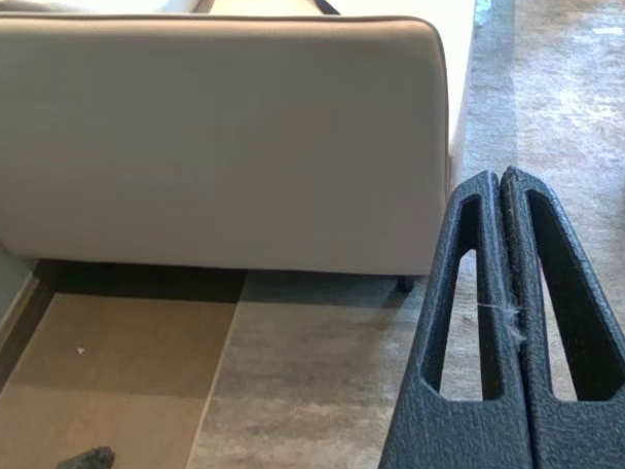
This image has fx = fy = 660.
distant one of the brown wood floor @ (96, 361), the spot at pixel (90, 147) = The brown wood floor @ (96, 361).
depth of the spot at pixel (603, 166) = 147 cm.
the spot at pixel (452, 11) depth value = 126 cm.
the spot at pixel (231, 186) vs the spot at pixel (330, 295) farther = The spot at pixel (330, 295).
